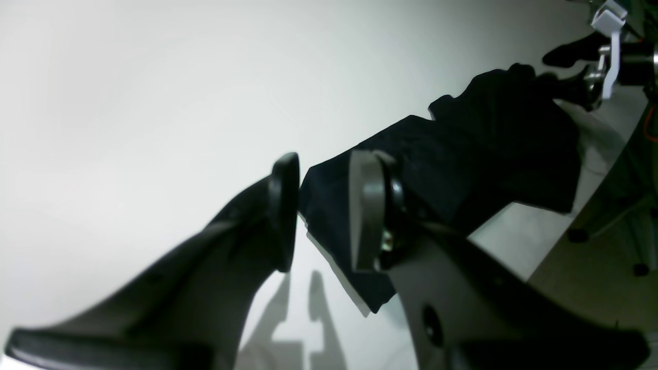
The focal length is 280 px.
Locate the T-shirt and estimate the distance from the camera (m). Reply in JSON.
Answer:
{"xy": [488, 144], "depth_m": 0.375}

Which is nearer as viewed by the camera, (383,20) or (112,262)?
(112,262)

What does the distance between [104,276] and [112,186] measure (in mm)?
95

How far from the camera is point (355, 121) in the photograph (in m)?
0.38

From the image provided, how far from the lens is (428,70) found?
432 millimetres

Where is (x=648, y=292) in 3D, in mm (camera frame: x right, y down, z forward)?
(1348, 448, 1166)

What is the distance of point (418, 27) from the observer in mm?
451

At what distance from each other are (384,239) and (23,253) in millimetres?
376

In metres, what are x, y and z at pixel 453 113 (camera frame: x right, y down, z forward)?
(0.168, -0.105, 0.396)

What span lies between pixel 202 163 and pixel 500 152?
0.38 metres

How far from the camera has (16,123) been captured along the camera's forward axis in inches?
11.90

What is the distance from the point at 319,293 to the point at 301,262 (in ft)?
0.13

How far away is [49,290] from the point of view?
0.879 ft

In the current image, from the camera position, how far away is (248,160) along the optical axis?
1.124ft

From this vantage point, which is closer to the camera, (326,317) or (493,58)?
(326,317)

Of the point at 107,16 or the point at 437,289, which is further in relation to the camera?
the point at 107,16

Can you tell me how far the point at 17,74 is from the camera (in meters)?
0.32

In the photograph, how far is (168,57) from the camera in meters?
0.36
